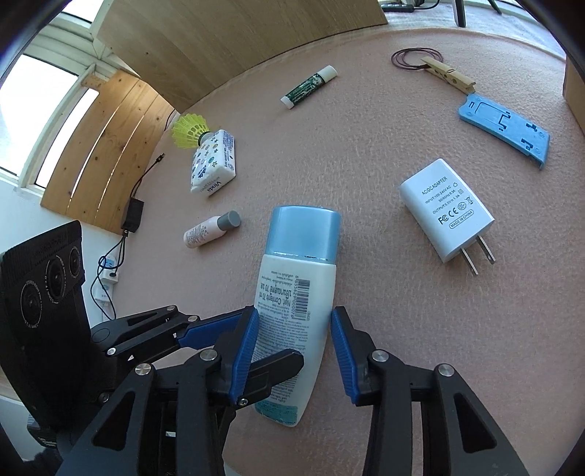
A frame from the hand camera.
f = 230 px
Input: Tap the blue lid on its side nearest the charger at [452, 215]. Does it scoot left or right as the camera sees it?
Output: left
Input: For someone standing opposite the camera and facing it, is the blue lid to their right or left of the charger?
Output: right
